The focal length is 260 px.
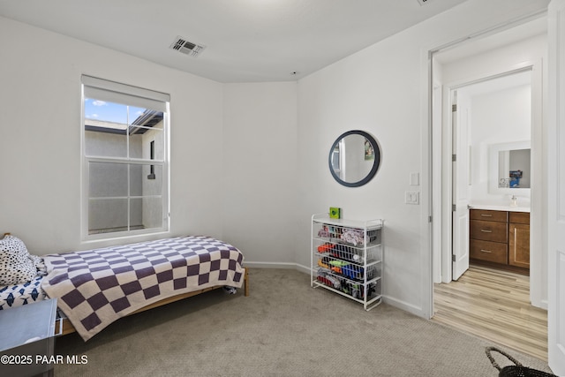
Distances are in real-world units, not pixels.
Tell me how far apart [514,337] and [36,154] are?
4325mm

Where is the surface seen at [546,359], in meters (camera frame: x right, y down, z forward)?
(1.77, 1.15, 1.77)

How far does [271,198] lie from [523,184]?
3.67 m

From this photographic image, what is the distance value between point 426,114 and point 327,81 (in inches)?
52.5

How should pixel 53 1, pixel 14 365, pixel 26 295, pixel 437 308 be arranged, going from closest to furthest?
1. pixel 14 365
2. pixel 26 295
3. pixel 53 1
4. pixel 437 308

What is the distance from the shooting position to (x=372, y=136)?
276cm

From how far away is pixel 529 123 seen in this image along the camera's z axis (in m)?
3.74

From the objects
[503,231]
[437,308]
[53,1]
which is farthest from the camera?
[503,231]

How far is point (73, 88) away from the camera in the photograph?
261 centimetres

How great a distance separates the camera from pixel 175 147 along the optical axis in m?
3.33

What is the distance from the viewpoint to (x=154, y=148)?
326 cm

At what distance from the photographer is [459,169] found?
326 centimetres

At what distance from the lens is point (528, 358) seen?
5.91 ft

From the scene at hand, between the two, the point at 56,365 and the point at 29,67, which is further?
the point at 29,67

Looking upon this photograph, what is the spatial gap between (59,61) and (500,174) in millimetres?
5761

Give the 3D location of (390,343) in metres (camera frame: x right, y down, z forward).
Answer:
(0.81, 1.15, 1.97)

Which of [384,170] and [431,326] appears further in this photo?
[384,170]

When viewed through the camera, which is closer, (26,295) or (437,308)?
(26,295)

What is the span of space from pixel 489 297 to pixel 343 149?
2.18m

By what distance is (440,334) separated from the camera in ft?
6.85

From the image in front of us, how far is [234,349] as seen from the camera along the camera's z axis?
1.92 m

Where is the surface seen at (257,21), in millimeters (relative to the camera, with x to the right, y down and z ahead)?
(-221, -1465, 2322)

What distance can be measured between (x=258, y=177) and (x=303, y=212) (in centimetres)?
80
